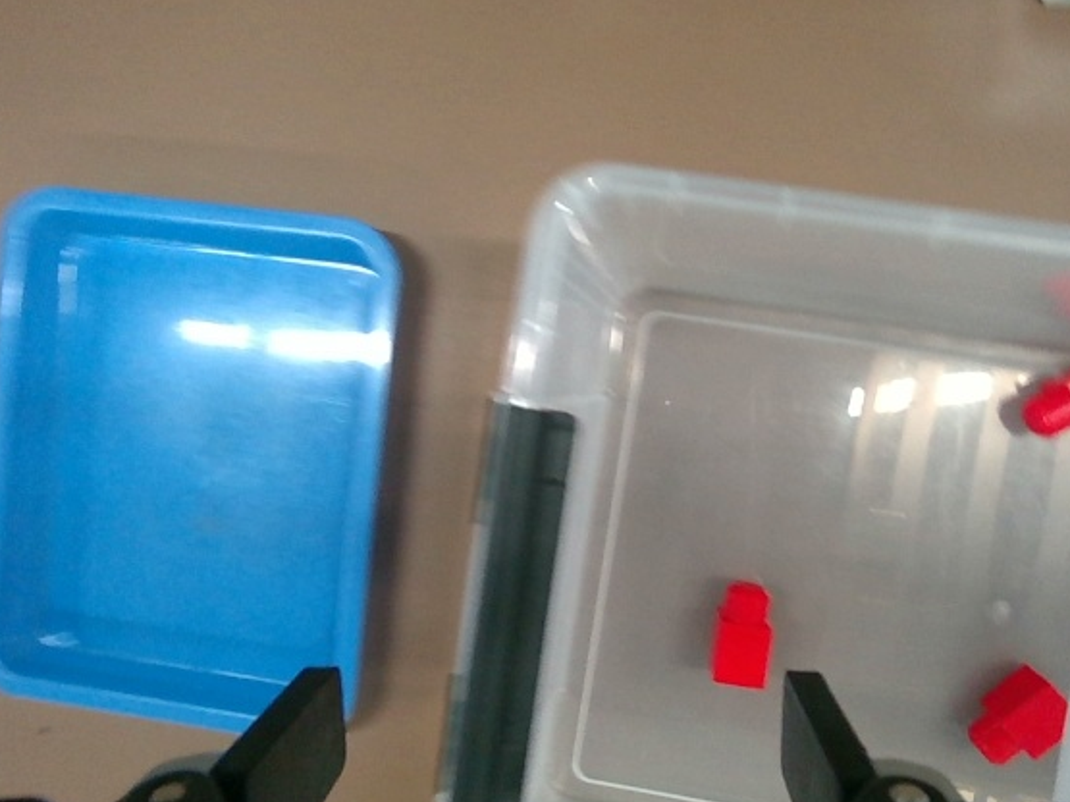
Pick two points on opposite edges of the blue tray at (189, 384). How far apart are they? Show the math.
Real size ≈ 32.9 cm
Opposite edges: (152, 716), (205, 206)
Size in the image = √((205 − 152)² + (716 − 206)²) = 513 px
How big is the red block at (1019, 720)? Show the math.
Real size ≈ 5.7 cm
Opposite edges: (985, 755), (1053, 687)
Size in the image = √((1053 − 985)² + (755 − 687)²) = 96 px
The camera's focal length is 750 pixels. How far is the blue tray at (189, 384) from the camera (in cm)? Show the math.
Distance from the camera = focal length × real size / size in the image = 750 × 32.9 / 513 = 48.1 cm
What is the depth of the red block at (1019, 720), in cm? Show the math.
Distance from the camera = focal length × real size / size in the image = 750 × 5.7 / 96 = 44.5 cm
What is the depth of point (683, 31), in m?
0.458
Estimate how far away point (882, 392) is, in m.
0.456
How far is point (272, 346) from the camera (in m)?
0.489
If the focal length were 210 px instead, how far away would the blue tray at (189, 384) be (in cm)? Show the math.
Distance from the camera = focal length × real size / size in the image = 210 × 32.9 / 513 = 13.5 cm
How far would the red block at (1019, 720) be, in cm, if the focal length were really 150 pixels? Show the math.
Distance from the camera = focal length × real size / size in the image = 150 × 5.7 / 96 = 8.9 cm
